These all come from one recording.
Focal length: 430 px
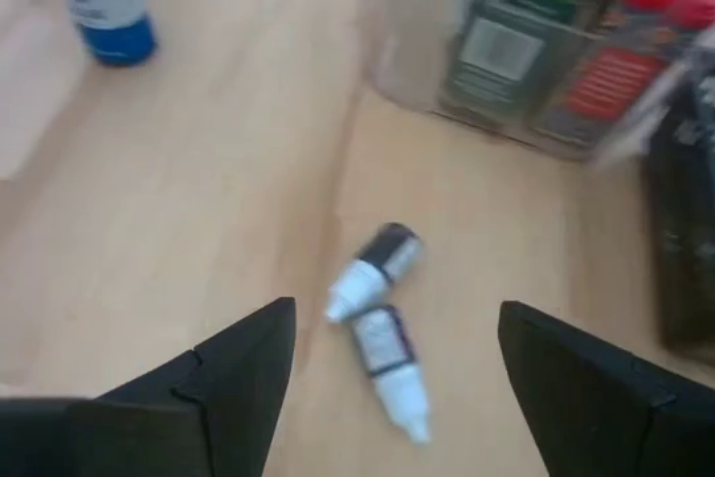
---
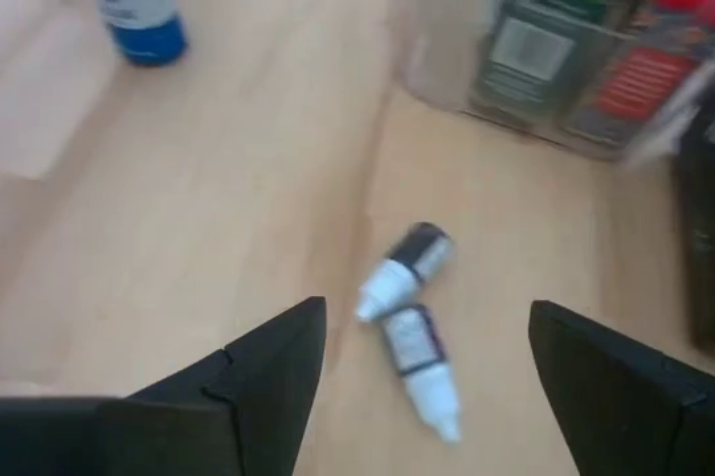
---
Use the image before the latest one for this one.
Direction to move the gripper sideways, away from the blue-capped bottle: right.
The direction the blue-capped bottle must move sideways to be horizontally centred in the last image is right.
